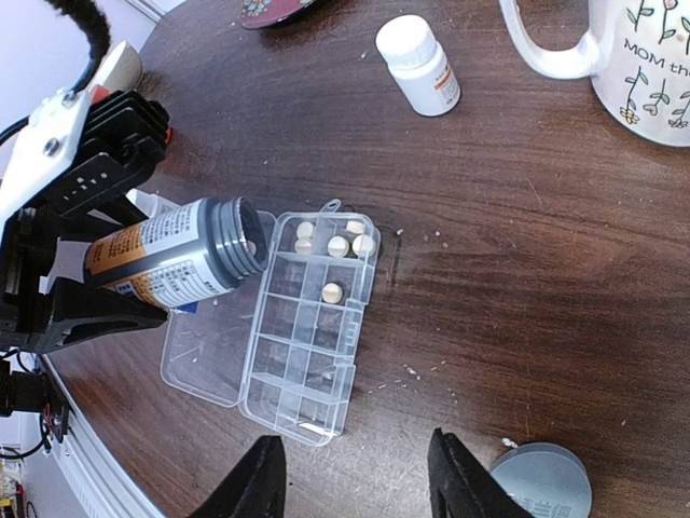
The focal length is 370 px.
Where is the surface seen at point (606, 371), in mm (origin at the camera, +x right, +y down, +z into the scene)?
(116, 52, 131)

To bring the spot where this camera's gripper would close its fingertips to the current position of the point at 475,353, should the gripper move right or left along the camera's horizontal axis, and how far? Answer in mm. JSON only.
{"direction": "right", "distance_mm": 59}

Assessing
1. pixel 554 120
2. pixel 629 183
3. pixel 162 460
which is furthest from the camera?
pixel 162 460

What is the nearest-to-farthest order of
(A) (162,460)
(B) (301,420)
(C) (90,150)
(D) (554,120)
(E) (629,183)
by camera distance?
1. (C) (90,150)
2. (E) (629,183)
3. (D) (554,120)
4. (B) (301,420)
5. (A) (162,460)

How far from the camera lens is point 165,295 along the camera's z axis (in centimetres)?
17.4

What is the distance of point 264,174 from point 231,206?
0.329 feet

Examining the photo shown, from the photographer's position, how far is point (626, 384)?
0.125 m

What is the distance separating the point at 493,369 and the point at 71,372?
50.5 cm

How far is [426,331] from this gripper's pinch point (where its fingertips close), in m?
0.096

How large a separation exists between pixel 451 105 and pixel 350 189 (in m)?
0.081

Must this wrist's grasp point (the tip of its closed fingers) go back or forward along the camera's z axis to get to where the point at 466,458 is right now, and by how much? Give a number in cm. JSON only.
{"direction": "back", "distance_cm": 1.7}

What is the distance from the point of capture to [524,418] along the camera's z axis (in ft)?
0.474

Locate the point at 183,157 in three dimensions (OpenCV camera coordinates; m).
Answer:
(-0.171, -0.102, 0.340)

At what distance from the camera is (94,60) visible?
86mm

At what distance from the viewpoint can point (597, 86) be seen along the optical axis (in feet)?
0.487

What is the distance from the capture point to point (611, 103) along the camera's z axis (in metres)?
0.142

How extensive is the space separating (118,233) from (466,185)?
0.195 m

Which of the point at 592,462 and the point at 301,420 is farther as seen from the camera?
the point at 301,420

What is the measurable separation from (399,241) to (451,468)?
0.458ft

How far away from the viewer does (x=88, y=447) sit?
1.044 ft

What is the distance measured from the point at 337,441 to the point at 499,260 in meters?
0.130

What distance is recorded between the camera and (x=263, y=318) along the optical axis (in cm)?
22.9

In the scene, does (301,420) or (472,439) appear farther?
(301,420)

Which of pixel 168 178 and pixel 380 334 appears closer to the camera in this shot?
pixel 380 334

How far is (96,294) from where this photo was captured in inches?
5.64

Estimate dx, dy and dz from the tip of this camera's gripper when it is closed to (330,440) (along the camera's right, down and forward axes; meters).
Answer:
(-0.013, 0.049, 0.095)

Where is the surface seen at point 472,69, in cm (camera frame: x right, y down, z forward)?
(7.8, -11.9, 20.4)
